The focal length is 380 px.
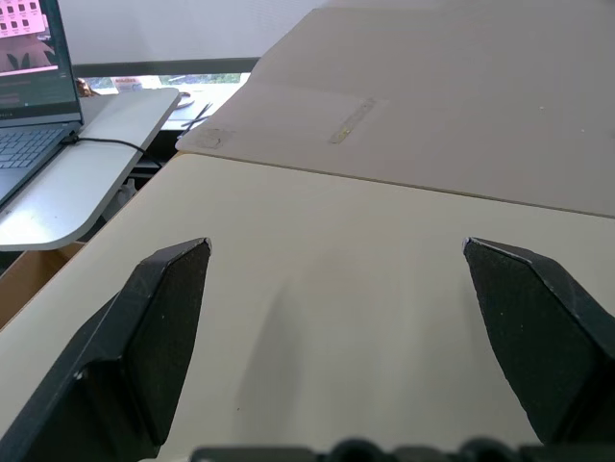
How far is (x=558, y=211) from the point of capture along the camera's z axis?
0.596 feet

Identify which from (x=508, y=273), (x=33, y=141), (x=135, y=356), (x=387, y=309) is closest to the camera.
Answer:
(x=135, y=356)

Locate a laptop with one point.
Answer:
(29, 87)

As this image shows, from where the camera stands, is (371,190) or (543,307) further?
(371,190)

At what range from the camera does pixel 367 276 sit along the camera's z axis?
0.527 ft

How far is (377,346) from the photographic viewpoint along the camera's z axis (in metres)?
0.136

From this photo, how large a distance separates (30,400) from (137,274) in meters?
0.026

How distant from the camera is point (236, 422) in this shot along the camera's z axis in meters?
0.123

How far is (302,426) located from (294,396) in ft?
0.034

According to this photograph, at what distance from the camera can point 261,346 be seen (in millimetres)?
143

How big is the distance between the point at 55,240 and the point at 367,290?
13.71 inches

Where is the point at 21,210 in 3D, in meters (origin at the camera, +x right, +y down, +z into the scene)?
(-0.316, -0.024, 0.415)

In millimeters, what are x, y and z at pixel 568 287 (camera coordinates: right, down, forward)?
(49, 10, 71)

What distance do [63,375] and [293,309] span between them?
0.102 meters

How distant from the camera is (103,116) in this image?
0.596m

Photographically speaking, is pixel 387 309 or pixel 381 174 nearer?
pixel 387 309

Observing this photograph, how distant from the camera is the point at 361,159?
0.233 metres

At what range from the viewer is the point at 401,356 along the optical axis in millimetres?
130
